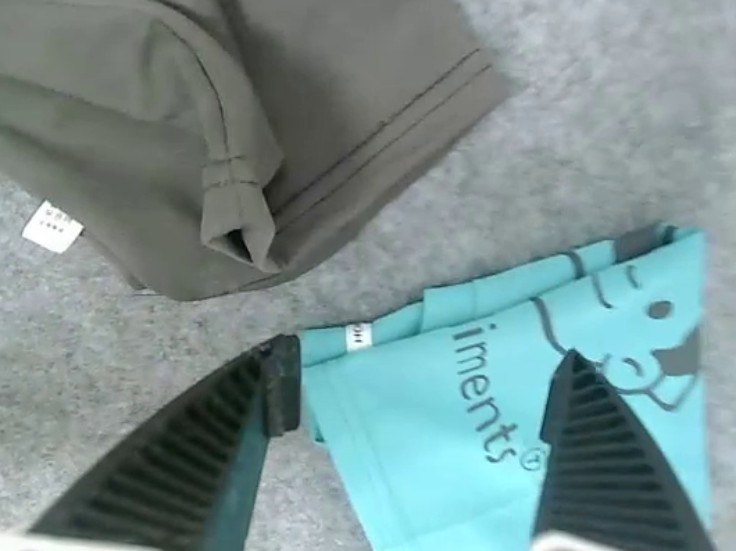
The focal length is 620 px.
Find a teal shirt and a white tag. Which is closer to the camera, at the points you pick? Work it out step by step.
Teal shirt: pixel (413, 475), depth ≈ 25.8 cm
White tag: pixel (53, 228), depth ≈ 22.8 cm
Depths: 22.8 < 25.8
Closer to the camera: white tag
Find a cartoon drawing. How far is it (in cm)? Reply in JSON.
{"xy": [621, 336], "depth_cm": 25.6}
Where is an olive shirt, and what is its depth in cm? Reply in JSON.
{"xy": [95, 72], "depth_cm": 21.1}
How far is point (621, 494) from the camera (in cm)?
8.2
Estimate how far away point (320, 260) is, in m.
0.247
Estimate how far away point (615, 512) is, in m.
0.079
